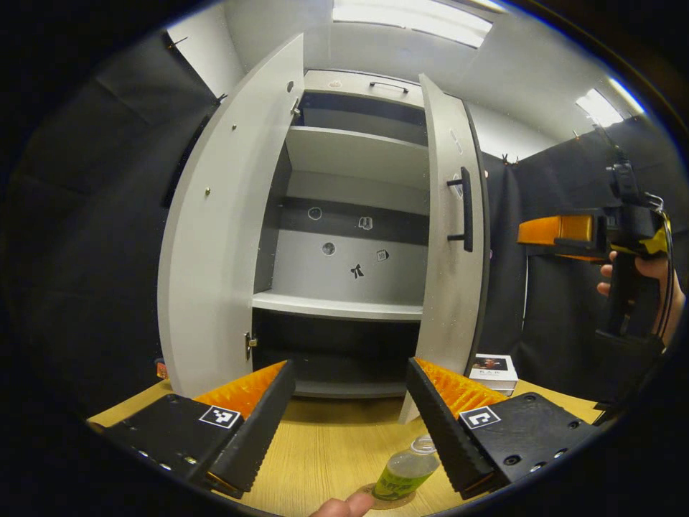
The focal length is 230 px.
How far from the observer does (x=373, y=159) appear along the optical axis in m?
0.57

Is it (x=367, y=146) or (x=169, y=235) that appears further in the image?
(x=367, y=146)

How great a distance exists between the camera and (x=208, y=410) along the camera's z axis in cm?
6.3

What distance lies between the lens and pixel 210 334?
222mm

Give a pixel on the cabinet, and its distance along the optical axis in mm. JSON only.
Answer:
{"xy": [354, 215], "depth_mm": 681}

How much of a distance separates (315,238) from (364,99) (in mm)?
482

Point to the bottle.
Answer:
(405, 470)

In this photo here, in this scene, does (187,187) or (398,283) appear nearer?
(187,187)

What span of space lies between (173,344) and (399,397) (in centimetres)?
62.7

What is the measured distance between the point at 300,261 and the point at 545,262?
1.22 metres

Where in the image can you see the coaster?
(390, 500)

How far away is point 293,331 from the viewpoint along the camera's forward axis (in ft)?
2.09

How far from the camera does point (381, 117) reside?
0.55 meters

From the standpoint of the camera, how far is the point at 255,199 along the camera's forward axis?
0.35 metres

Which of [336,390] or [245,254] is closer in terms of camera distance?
[245,254]

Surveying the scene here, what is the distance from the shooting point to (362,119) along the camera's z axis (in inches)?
22.53

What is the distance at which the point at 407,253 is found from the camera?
0.69 meters

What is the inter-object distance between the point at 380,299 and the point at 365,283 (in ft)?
0.24

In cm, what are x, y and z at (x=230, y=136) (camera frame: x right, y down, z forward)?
(-13.2, -15.8, 20.4)

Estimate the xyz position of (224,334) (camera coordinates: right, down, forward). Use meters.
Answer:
(-0.162, 0.115, 0.261)
